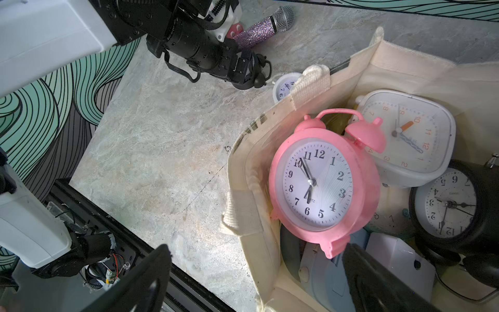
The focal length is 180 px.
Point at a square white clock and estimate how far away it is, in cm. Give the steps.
Location: (410, 135)
Edges: (401, 92), (422, 185)
Size in pixels = √((422 - 401)² + (185 - 92)²) = 95 px
Actual size ≈ 9.6 cm
Distance from the camera = focal length · actual size / size in pixels = 180 · 9.6 / 95 = 18.2 cm
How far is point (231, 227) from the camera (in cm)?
14.2
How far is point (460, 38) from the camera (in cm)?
37.0
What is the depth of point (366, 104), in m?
0.21
